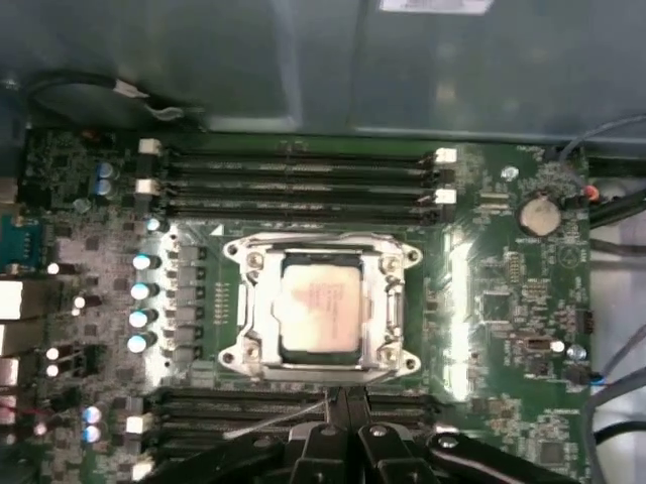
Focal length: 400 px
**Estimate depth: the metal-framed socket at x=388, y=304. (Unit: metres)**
0.203 metres

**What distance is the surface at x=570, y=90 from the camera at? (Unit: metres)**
0.158 metres

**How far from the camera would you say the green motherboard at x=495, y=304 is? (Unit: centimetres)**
21.0 centimetres

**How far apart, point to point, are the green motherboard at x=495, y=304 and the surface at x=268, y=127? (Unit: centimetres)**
15.2 centimetres

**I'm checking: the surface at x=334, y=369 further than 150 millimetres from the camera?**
Yes

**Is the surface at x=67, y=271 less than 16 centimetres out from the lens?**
No

